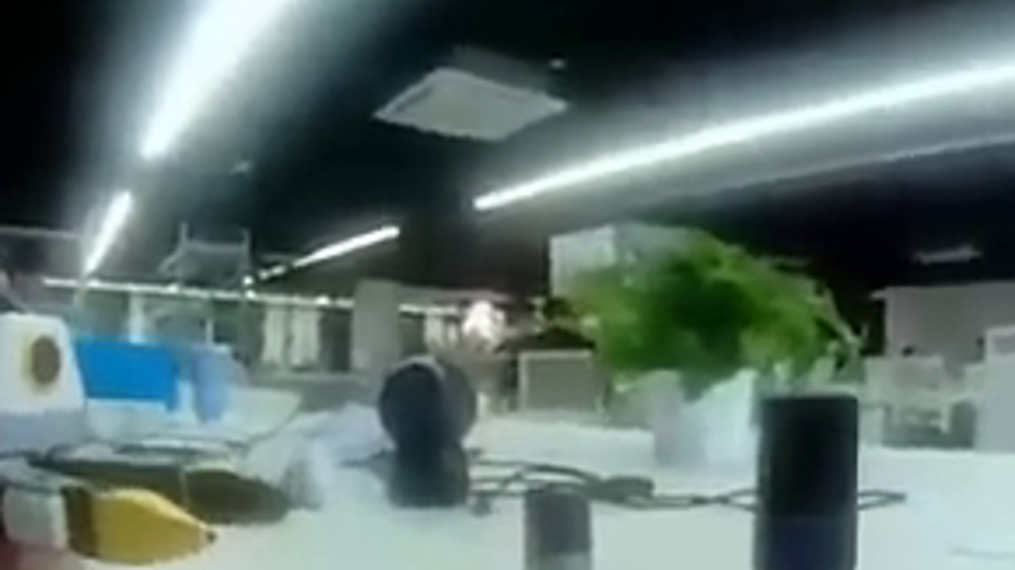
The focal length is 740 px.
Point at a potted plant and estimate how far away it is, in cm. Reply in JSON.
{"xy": [691, 319], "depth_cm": 94.6}
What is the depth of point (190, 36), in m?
3.349
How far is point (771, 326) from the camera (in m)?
0.925
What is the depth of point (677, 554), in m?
0.508
